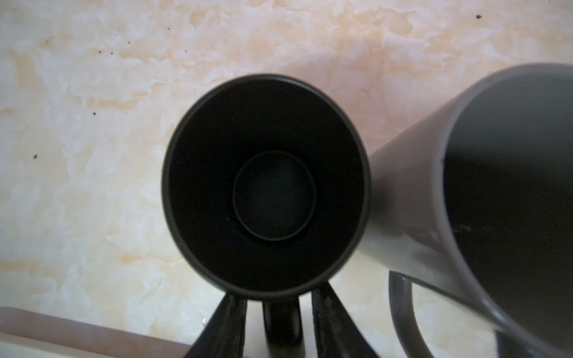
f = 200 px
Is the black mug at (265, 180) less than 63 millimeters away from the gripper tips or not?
No.
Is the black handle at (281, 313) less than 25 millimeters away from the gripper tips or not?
Yes.
